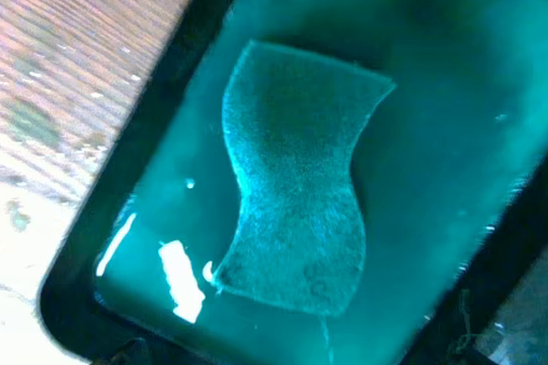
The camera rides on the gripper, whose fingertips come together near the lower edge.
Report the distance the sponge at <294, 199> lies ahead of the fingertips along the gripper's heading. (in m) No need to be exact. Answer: 0.10
